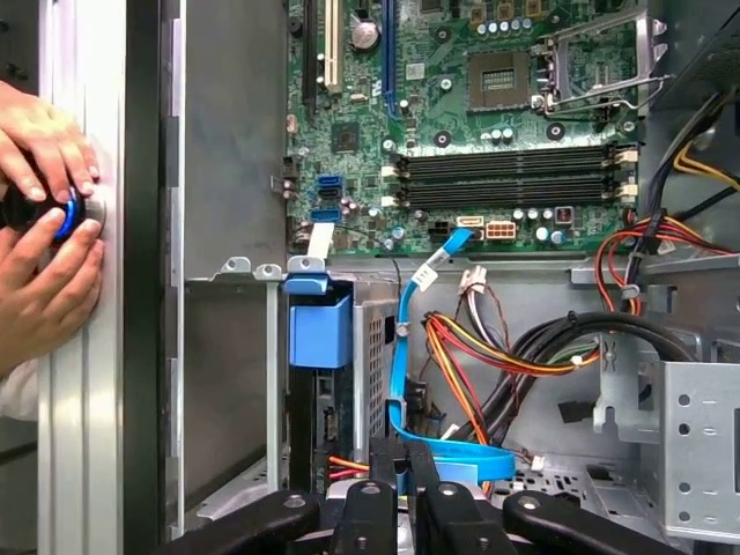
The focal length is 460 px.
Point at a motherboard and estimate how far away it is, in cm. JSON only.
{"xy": [443, 116], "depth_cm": 32.6}
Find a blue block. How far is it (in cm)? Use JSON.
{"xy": [319, 328], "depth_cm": 19.8}
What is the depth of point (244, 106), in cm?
30.4
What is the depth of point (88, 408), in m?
0.425
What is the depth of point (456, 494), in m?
0.111
